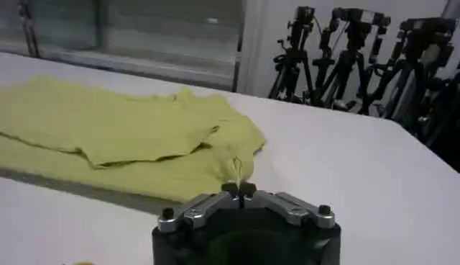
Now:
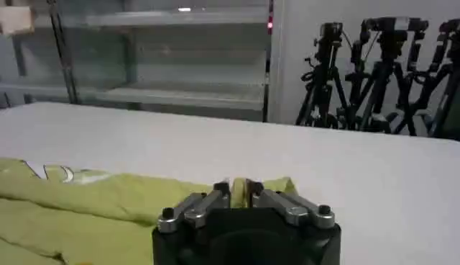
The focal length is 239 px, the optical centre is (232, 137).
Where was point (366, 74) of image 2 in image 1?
[332, 61]
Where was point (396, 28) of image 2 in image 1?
[362, 20]
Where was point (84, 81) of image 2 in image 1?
[48, 40]
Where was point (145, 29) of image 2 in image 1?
out of view
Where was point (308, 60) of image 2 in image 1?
[281, 42]
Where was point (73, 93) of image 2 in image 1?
[35, 51]
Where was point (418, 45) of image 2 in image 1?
[380, 40]
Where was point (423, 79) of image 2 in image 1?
[382, 72]
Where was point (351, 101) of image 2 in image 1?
[316, 85]
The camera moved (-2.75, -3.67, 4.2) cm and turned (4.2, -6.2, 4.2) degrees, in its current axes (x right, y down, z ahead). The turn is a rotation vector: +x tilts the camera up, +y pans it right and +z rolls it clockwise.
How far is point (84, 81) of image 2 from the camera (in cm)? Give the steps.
Same point in image 1: (48, 40)
Lens distortion: small
With the camera's turn undone = (48, 40) rotated by (-4.2, 6.2, -4.2) degrees = (85, 77)
Disparity in y = 77 − 81 = -4 px, too small to triangulate
Depth by eye ≈ 121.2 cm
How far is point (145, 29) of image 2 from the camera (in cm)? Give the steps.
Same point in image 1: out of view, so can't triangulate
Depth by eye ≈ 144.2 cm
